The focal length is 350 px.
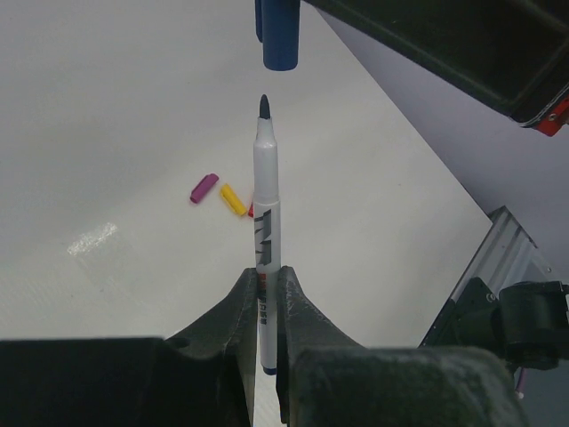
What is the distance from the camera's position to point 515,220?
65.5 cm

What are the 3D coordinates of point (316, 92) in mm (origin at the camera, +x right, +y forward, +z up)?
(43, 554, 198)

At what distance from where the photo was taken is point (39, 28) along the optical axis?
0.39 meters

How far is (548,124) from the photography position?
0.324ft

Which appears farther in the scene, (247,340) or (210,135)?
(210,135)

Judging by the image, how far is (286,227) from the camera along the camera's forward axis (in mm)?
430

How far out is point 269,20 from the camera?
0.10 m

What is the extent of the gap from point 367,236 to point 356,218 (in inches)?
1.14

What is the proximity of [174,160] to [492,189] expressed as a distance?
1.882ft

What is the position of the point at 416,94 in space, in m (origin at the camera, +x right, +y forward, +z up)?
(0.240, 0.647, 0.229)

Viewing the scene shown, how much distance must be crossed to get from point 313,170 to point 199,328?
0.42 meters

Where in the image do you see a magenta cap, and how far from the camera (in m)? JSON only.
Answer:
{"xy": [204, 187], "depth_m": 0.394}

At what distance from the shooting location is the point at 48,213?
31.9 centimetres

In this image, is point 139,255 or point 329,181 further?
point 329,181

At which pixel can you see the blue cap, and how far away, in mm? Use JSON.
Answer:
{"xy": [280, 36], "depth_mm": 100}

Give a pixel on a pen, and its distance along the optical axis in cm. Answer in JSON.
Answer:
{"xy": [267, 205], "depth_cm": 12.5}

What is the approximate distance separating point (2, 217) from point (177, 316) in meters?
0.18

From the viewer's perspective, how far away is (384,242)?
49.5 cm

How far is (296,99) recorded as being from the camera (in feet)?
1.74

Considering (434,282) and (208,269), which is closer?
(208,269)

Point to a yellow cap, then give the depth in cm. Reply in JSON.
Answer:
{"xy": [232, 199], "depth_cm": 40.4}
